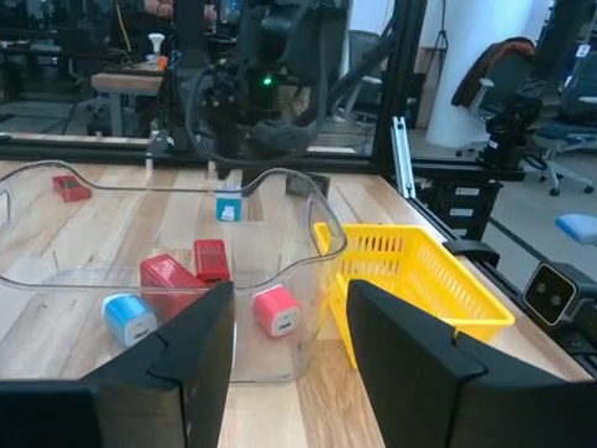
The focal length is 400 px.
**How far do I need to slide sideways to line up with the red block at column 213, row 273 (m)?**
0.048 m to the left or so.

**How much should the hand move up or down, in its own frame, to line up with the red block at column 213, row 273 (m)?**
It's 0.091 m down in the gripper's frame.

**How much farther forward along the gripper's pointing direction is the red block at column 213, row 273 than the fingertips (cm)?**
Around 20.1 cm to go.

